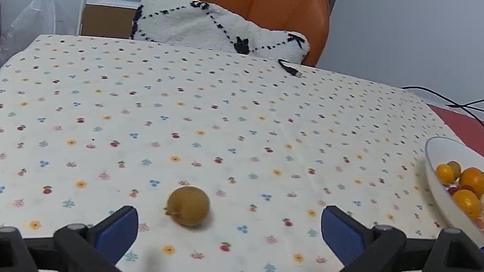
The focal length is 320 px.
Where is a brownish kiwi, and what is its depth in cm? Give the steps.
Position in the image: (189, 206)
Opposite edges: (169, 195), (208, 217)
Span in the image = √((208 - 169)² + (217 - 195)²) = 45 px
Real span ≈ 2.9 cm
Depth = focal length · real span / span in the image = 320 · 2.9 / 45 = 20.6 cm
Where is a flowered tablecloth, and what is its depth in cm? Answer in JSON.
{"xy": [150, 115], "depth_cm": 29.5}
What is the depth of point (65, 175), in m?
0.206
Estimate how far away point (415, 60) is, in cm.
110.9
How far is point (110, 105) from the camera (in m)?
0.290
